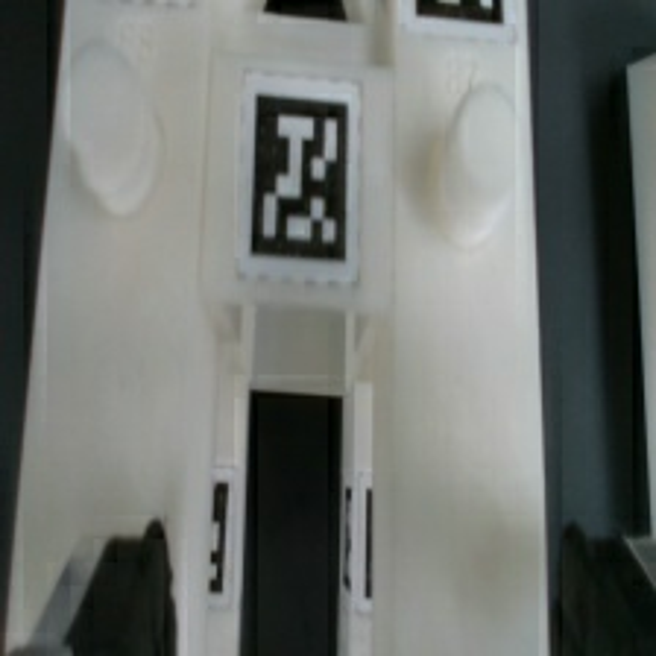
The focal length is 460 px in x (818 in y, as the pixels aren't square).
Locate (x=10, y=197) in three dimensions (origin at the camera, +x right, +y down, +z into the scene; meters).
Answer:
(-0.128, -0.028, 0.184)

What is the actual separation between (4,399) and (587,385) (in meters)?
0.26

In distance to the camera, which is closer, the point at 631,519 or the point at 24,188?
the point at 24,188

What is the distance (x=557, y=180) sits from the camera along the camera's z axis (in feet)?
0.65

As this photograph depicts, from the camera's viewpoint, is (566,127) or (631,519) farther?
(631,519)

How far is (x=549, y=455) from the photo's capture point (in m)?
0.21

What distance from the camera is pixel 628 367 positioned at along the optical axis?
8.30 inches

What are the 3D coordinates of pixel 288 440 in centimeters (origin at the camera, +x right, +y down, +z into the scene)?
(-2.0, 3.0, 20.9)

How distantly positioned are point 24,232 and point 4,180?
13 mm

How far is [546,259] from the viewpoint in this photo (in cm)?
20.2

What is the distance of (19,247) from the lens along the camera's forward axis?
0.614 feet

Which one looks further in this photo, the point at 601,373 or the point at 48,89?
the point at 601,373

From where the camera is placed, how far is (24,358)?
7.61 inches

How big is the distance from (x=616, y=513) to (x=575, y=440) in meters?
0.03

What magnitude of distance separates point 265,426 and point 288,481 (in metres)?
0.02

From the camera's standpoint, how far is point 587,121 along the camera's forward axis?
19.5 cm

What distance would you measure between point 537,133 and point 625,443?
94 millimetres

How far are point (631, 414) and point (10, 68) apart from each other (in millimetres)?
276

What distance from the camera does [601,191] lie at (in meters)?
0.20

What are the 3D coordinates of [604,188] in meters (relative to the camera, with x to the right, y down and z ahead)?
(0.116, -0.032, 0.199)

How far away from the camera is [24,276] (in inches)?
7.44
